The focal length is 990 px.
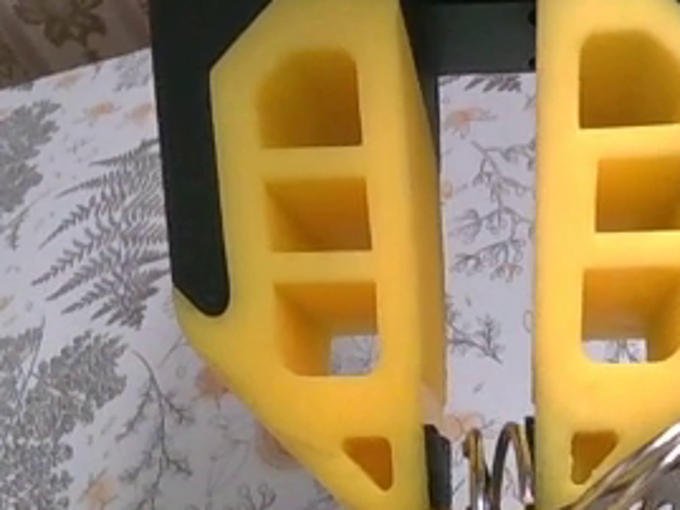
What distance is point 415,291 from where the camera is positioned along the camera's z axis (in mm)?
101

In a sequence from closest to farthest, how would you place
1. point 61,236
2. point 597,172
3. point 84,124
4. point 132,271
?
point 597,172 < point 132,271 < point 61,236 < point 84,124

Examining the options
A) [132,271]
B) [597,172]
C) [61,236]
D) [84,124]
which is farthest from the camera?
[84,124]

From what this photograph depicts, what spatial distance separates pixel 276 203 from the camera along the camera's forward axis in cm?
10.6

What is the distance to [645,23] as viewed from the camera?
95 mm

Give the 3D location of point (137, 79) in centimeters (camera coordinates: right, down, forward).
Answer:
(-13.4, -11.8, 67.6)

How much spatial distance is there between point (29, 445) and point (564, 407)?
0.414 meters

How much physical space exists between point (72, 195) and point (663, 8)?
54.4 cm

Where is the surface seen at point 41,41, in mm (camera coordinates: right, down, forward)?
(-225, -164, 774)

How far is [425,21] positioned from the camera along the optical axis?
0.452 ft

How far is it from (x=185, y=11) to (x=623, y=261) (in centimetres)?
5.2

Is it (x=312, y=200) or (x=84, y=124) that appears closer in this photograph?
(x=312, y=200)

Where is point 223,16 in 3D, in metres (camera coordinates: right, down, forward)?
(-0.012, -0.025, 0.103)

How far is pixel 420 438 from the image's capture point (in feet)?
0.333

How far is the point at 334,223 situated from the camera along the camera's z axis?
4.36 inches

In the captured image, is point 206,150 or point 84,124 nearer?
point 206,150

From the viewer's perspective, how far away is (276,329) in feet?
0.341

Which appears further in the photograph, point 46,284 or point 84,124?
point 84,124

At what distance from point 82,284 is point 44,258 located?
42 millimetres

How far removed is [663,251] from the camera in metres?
0.096

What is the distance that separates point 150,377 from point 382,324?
15.20 inches

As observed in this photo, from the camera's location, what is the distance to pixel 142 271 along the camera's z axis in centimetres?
52.9

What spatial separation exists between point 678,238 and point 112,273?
0.469 m
